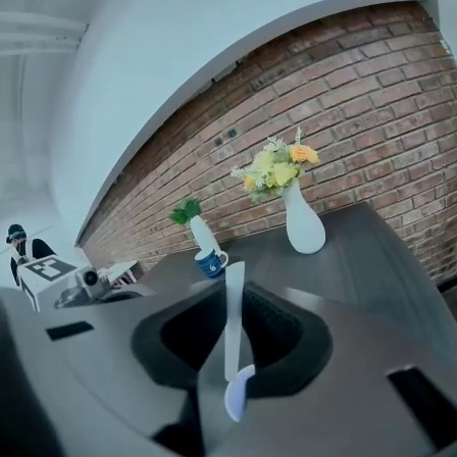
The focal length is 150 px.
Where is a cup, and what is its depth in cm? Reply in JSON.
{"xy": [207, 259], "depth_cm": 49.8}
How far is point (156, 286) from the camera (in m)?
0.647
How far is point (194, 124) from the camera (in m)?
0.640
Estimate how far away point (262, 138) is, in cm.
55.8
